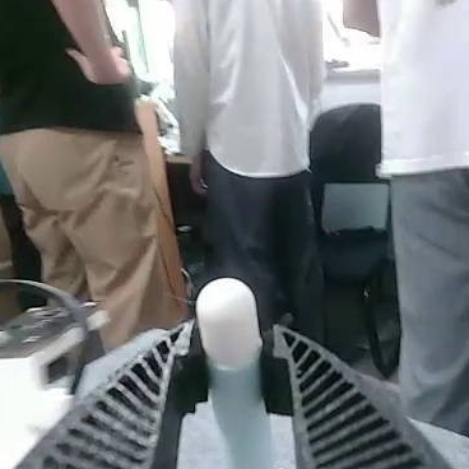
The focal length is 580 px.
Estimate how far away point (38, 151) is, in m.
1.077
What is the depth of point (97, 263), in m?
1.162
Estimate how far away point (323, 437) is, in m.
0.093
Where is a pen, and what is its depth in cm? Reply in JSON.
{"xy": [241, 449], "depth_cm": 14.0}
